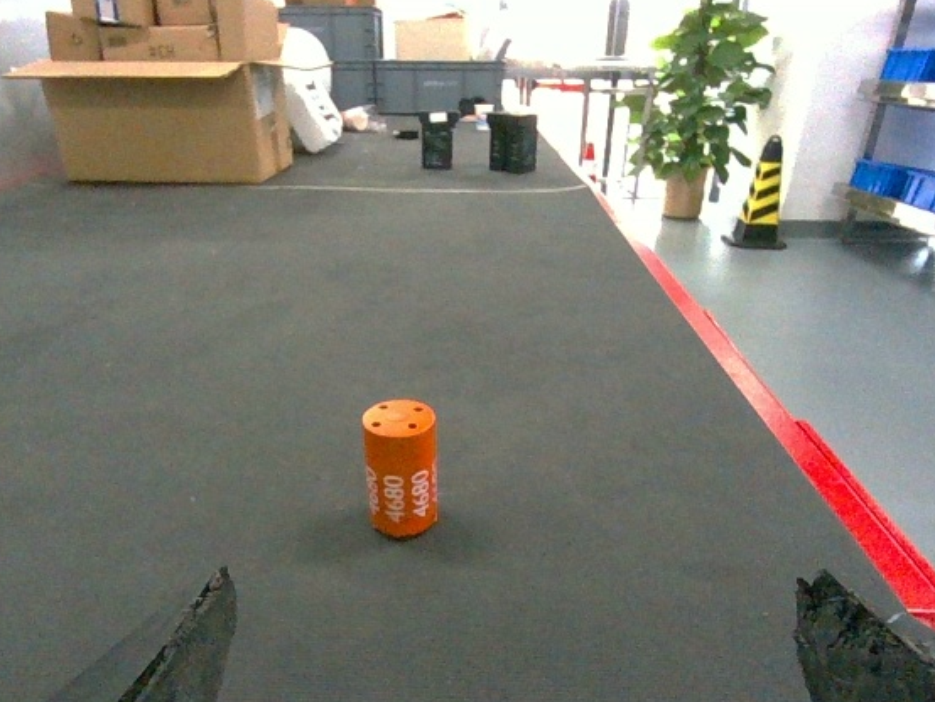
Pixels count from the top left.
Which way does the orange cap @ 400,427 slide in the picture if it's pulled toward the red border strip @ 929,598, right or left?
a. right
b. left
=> a
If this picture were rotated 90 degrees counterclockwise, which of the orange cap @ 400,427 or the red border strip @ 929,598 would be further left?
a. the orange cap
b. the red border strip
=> a
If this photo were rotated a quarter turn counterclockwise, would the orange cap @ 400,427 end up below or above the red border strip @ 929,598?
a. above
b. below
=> b
